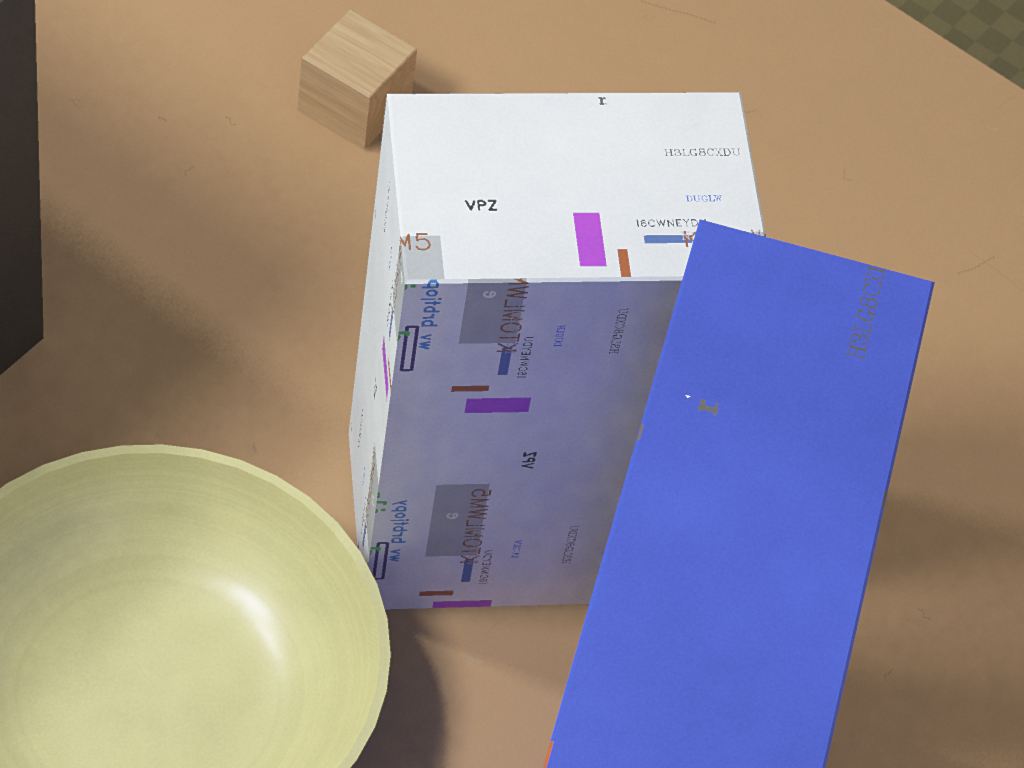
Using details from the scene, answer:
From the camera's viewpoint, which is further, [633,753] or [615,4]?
[615,4]

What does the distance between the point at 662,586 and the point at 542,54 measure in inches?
15.94

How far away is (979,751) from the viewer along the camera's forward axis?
3.139ft

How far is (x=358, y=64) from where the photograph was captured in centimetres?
105.0

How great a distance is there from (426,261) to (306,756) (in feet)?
0.553

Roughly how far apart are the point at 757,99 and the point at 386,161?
0.261 meters

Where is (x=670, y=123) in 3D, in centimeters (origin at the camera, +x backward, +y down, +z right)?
(-86.7, -7.1, 4.3)

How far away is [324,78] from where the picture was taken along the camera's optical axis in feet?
3.445

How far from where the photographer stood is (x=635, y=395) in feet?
2.886

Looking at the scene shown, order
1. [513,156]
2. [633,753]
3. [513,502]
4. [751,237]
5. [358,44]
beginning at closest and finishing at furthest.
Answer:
[633,753], [751,237], [513,156], [513,502], [358,44]

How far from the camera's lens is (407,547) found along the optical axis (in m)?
0.934

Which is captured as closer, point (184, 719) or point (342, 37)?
point (184, 719)

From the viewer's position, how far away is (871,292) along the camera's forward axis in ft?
2.567

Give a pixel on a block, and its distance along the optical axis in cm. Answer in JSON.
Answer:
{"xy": [354, 77], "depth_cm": 104.7}

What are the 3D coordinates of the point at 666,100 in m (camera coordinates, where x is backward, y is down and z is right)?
(-0.871, -0.078, 0.042)

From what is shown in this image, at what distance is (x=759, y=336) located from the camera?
2.530 feet

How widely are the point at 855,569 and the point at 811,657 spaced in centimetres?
2.7

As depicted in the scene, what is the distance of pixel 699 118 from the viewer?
86.9 centimetres
